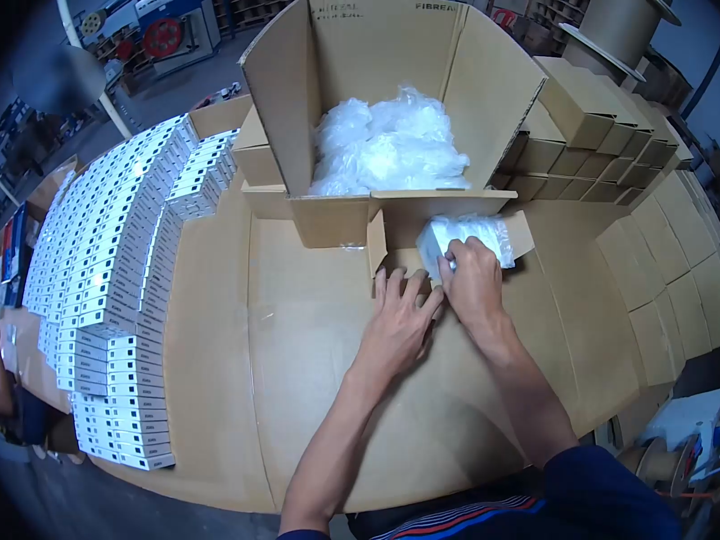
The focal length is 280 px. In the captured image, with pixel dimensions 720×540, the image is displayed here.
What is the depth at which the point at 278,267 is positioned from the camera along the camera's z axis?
1.658 feet

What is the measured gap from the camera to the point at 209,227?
55.1cm

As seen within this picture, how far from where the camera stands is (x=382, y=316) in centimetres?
34.5

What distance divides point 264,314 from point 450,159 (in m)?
0.425

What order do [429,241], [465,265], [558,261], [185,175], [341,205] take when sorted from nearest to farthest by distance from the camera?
[465,265] < [341,205] < [429,241] < [185,175] < [558,261]

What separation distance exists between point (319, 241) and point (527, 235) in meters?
0.355

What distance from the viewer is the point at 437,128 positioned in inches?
20.44

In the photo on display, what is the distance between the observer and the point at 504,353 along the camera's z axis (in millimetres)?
292

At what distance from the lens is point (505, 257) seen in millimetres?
401

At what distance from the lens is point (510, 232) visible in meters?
0.394

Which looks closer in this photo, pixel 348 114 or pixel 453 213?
pixel 453 213

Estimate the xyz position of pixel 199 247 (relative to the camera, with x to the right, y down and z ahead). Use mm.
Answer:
(-348, -47, 529)

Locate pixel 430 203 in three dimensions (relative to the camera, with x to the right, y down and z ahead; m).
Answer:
(0.104, -0.099, 0.393)

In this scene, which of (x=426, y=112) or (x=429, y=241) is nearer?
(x=429, y=241)

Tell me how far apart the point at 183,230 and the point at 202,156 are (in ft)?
0.570

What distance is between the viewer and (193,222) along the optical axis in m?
0.560

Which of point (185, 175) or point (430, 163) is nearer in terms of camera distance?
point (430, 163)

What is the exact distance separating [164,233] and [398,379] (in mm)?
544

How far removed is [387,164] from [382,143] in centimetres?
5.5

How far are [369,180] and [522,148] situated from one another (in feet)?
0.974

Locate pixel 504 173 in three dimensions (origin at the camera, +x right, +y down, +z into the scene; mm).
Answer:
(293, -199, 488)

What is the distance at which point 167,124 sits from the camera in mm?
444

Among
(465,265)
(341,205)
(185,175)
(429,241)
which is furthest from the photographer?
(185,175)
